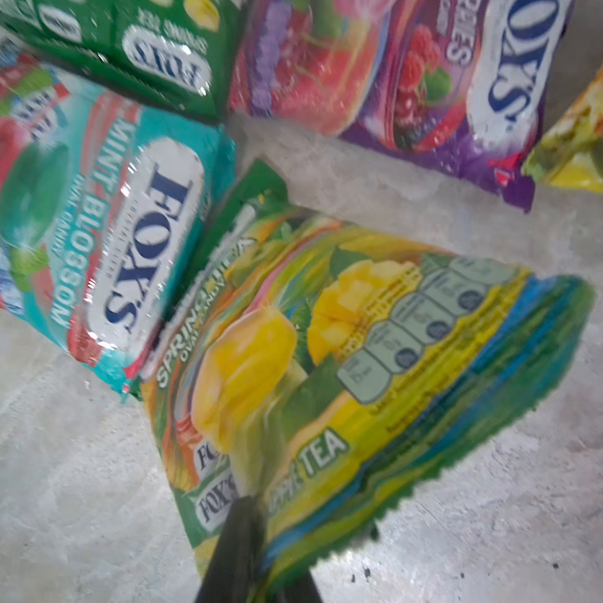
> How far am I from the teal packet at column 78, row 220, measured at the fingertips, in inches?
Approximately 5.6 in
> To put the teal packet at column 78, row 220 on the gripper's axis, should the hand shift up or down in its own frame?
Up
